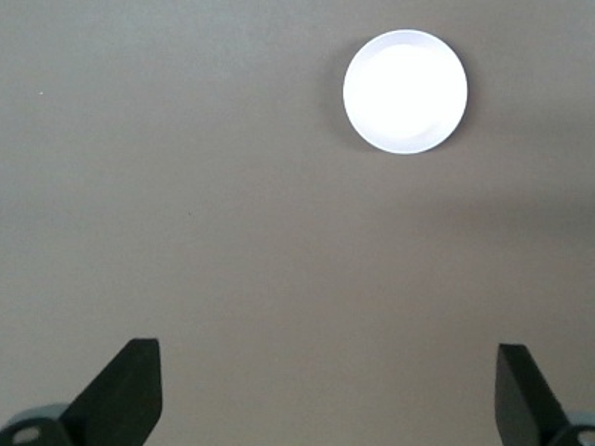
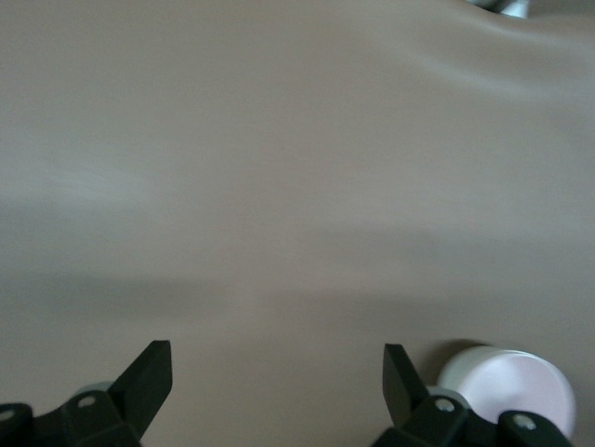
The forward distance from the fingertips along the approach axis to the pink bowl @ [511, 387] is 18.2 centimeters.
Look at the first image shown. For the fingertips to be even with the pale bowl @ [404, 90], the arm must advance 43.3 centimeters.
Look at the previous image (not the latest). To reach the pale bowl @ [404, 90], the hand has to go right.
